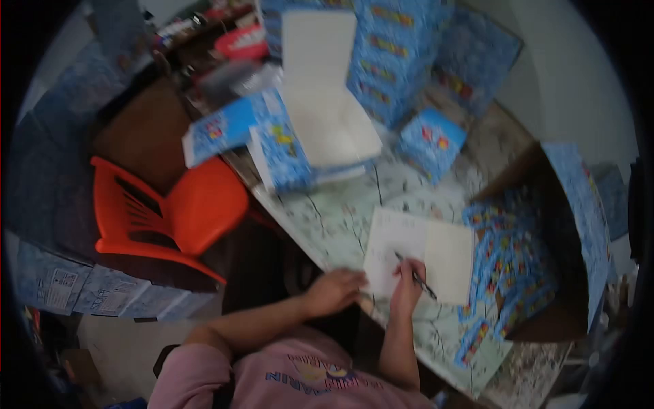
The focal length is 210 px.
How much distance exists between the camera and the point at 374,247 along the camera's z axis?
46.5cm

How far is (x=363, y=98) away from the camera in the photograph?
570mm

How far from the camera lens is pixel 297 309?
0.36 m

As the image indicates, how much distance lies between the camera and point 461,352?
366mm

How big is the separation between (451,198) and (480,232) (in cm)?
13.4

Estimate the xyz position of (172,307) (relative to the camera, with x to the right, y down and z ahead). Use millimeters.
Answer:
(-715, 454, 716)

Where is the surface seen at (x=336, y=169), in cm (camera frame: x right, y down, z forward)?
(2.4, -8.3, 41.2)

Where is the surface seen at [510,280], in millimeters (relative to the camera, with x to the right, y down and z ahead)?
(536, 198, 401)

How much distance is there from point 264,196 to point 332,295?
0.947ft

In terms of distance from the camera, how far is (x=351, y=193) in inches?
20.46

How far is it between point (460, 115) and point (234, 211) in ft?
3.07

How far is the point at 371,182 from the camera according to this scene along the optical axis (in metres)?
0.53

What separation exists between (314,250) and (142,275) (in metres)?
0.66

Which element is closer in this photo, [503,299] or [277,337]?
[277,337]

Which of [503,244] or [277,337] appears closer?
[277,337]

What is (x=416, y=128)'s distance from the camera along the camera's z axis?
50.4 centimetres

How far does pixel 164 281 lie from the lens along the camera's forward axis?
593mm

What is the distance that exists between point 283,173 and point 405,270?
13.31 inches

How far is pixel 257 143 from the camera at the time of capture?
498 millimetres

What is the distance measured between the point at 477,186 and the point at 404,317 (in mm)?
469
